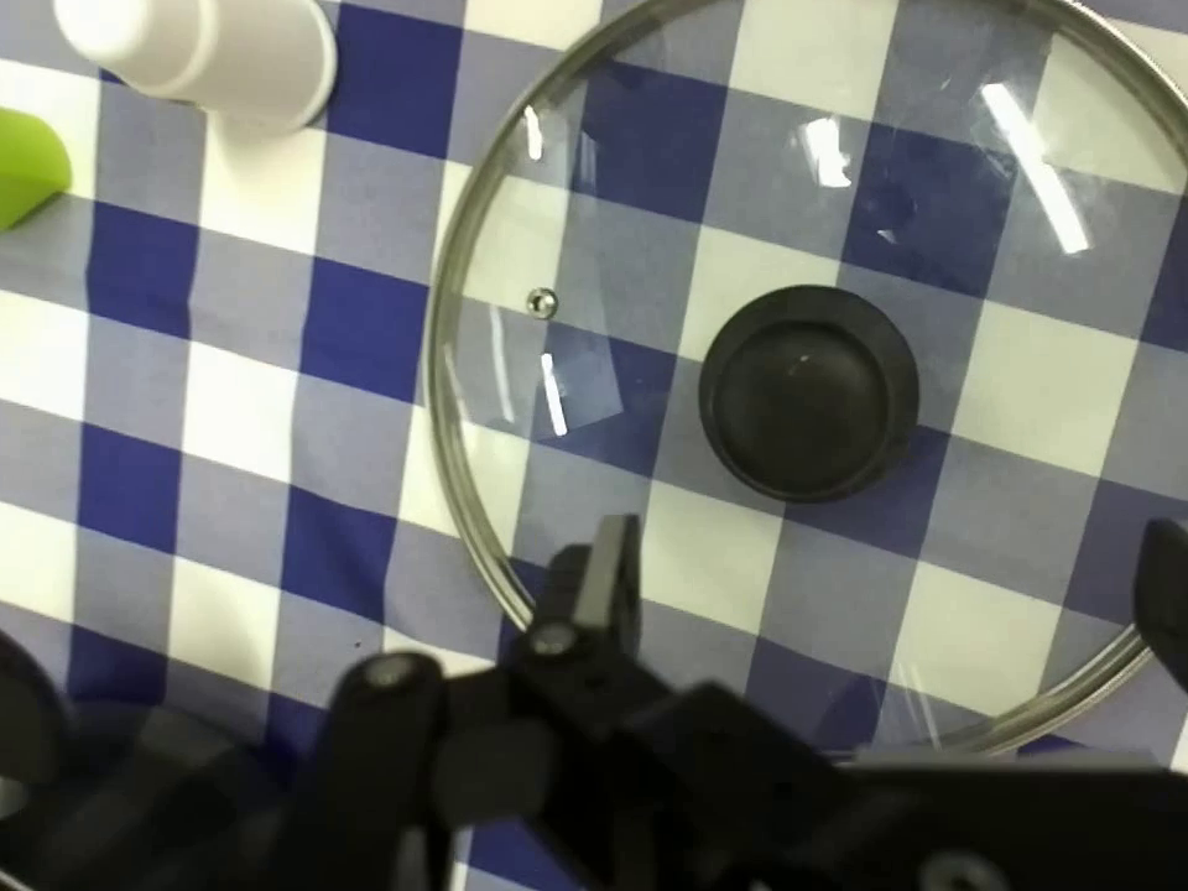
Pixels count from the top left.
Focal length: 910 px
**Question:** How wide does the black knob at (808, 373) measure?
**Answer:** approximately 5.7 cm

